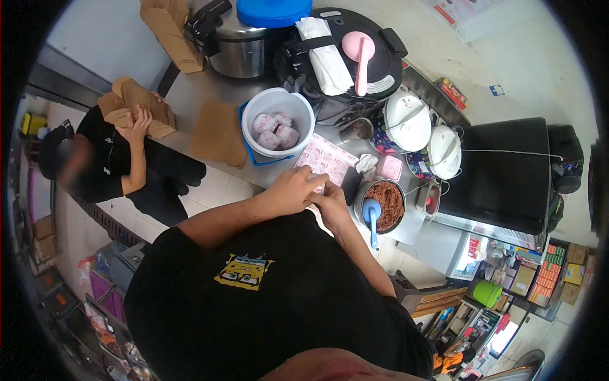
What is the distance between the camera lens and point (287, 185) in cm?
42.0

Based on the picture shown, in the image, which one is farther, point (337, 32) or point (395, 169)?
point (395, 169)

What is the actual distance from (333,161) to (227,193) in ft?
3.226

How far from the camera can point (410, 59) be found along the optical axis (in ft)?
2.141

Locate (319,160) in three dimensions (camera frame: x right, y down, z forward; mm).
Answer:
(55, -116, 821)

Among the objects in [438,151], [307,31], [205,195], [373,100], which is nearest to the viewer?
[307,31]

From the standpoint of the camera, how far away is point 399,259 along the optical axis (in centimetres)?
190.4

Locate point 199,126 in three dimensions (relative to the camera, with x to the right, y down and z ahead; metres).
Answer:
(-0.431, -0.246, 0.669)

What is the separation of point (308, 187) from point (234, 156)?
418mm

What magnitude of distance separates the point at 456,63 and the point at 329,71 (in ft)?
2.209

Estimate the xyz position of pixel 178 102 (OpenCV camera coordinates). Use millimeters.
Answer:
(-551, -365, 647)

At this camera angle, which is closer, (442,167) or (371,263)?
(371,263)

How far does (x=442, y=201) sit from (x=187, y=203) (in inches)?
70.09

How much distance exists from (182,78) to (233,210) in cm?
71.8

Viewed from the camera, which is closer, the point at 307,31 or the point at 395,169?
the point at 307,31

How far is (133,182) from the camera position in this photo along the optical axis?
1.749 feet

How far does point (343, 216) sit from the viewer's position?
44.1 cm

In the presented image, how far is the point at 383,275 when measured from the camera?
43.0 centimetres

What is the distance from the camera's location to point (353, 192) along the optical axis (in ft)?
2.864

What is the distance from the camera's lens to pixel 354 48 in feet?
1.371

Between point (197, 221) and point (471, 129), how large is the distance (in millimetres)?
1317

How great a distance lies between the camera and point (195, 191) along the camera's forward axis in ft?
4.504

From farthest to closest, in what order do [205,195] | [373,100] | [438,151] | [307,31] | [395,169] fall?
[205,195] → [395,169] → [438,151] → [373,100] → [307,31]
